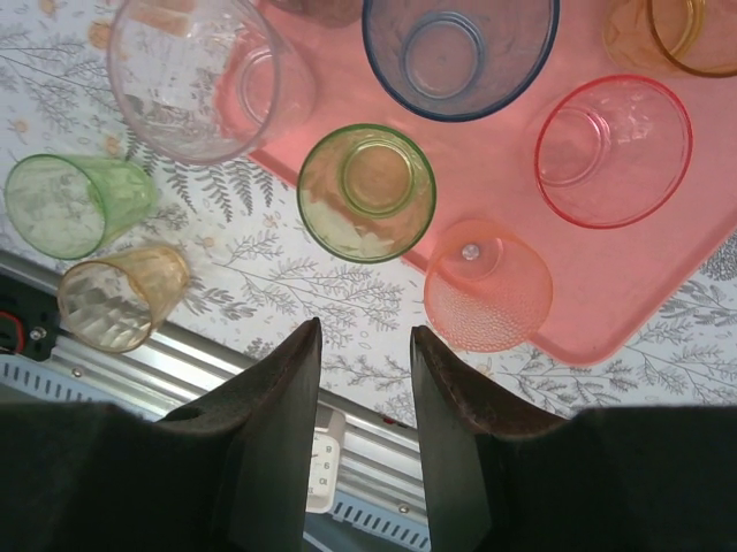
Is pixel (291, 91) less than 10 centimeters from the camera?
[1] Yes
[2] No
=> 2
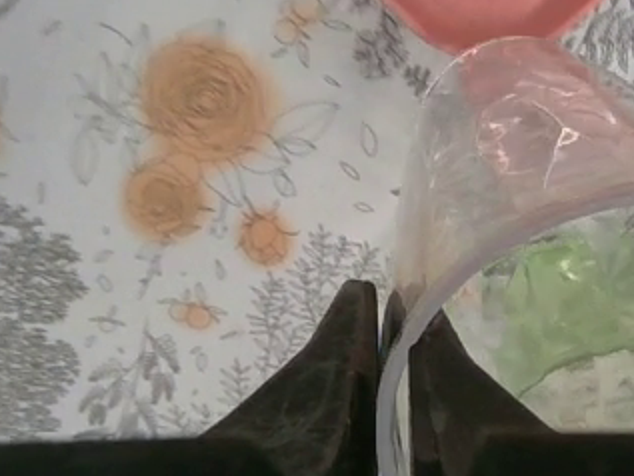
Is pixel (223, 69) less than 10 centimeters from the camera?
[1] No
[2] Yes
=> 1
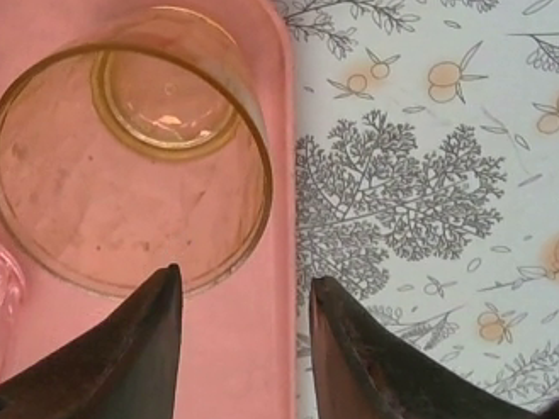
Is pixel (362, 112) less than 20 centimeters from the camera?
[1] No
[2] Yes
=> 1
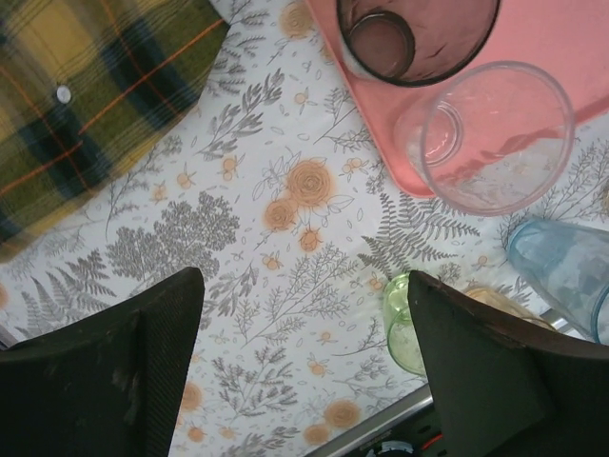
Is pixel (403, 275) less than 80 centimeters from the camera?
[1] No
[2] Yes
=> 2
